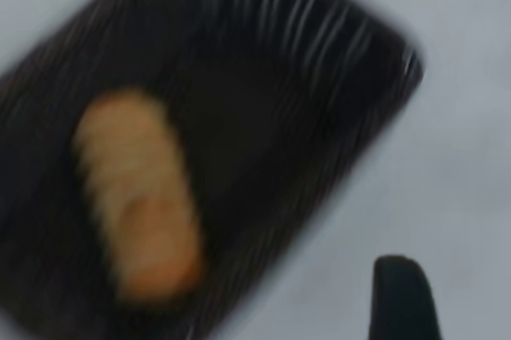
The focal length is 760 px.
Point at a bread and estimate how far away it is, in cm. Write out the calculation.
Location: (125, 139)
Edge pixels: (92, 209), (188, 184)
Span in the image = √((188 - 92)² + (209 - 184)²) = 99 px
Real span ≈ 6.3 cm
Distance = focal length × real span / span in the image = 760 × 6.3 / 99 = 48.4 cm
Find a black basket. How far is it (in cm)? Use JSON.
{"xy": [277, 78], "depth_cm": 58.5}
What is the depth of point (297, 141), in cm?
56.4
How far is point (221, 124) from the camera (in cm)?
56.4
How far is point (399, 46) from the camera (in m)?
0.498
